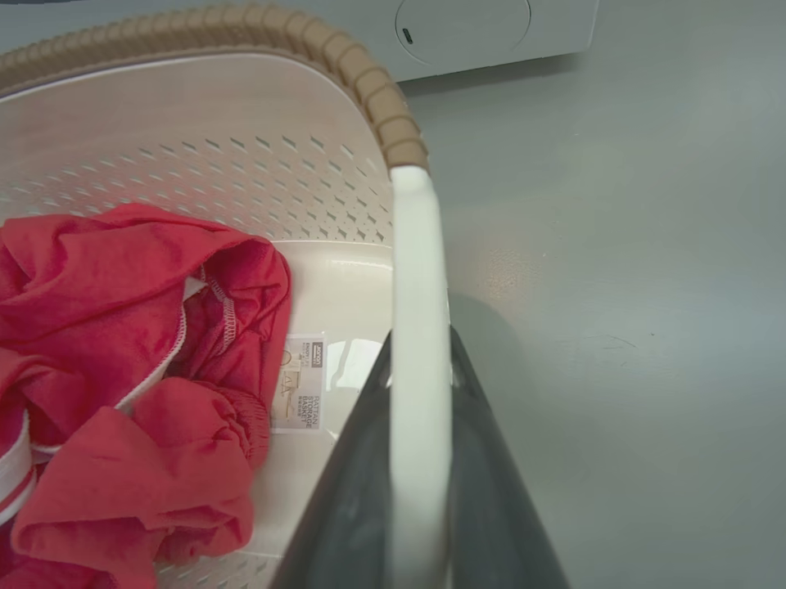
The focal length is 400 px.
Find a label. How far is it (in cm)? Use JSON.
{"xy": [302, 383], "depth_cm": 21.8}
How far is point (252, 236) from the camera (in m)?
0.211
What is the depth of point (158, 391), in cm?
17.4
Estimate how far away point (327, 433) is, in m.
0.212
